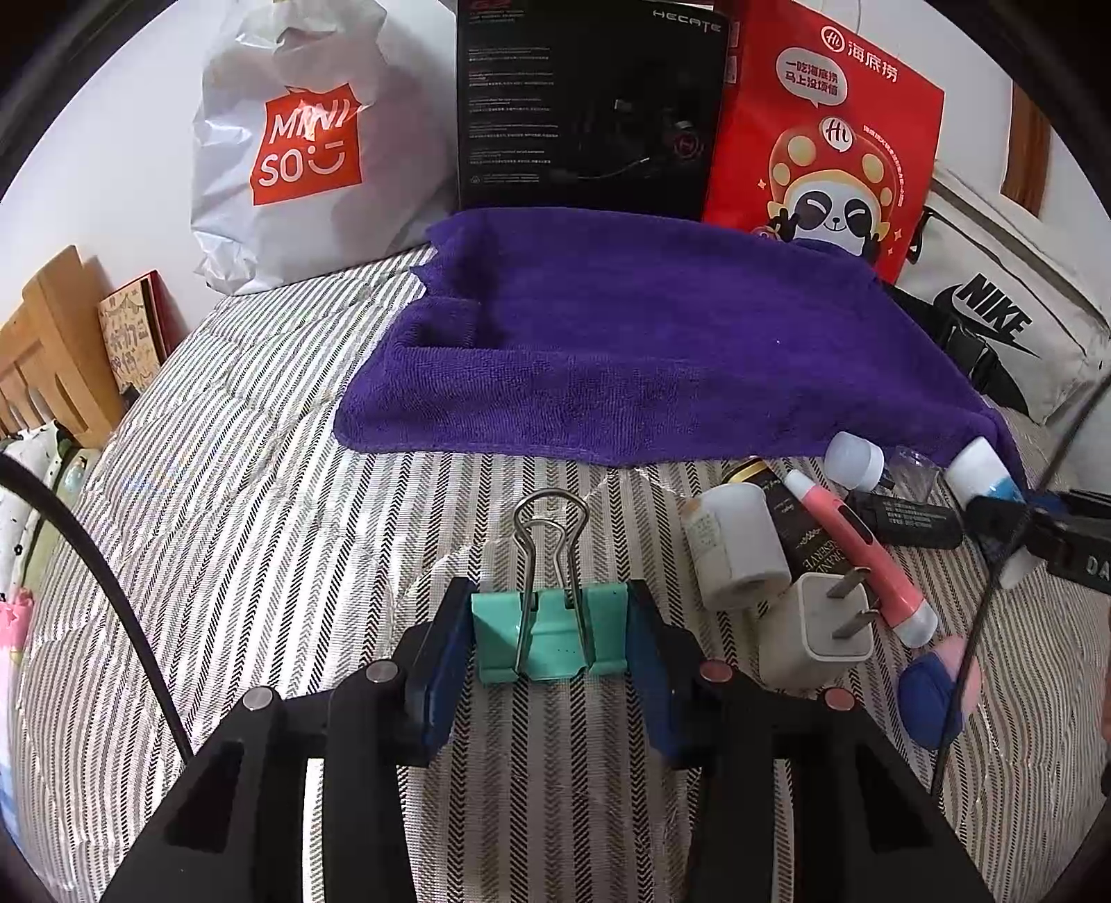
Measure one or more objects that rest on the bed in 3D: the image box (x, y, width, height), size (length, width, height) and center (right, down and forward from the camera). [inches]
white tape roll: [680, 483, 112, 128], [1.3, 1.0, 1.0], [2.1, 1.2, 4.7] in

